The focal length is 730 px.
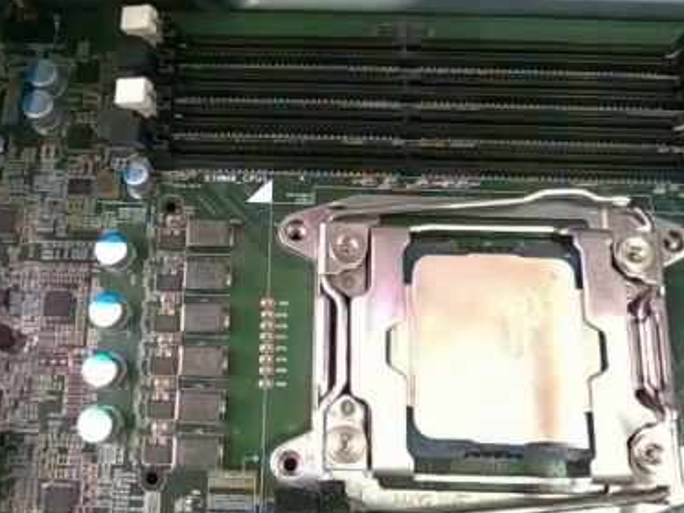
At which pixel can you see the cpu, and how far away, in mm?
(501, 350), 173 mm

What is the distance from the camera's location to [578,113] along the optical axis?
19.4 centimetres

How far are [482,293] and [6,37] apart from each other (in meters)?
0.14

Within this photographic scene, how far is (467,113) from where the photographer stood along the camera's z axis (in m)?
0.19

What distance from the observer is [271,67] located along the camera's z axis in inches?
7.57

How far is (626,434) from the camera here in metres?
0.17

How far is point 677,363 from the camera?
18.4 centimetres

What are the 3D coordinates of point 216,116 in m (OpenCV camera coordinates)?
(-0.033, -0.036, 0.185)

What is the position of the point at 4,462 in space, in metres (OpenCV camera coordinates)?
(-0.079, 0.048, 0.165)

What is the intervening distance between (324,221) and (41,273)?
72 mm

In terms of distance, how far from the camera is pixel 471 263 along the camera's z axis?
0.579 feet

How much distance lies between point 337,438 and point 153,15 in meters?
0.11

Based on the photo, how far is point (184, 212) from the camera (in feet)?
0.60

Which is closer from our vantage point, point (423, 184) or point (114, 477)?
point (114, 477)

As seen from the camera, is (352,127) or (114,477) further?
(352,127)

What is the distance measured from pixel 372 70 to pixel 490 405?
0.09m

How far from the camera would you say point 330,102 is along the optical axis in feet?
0.63
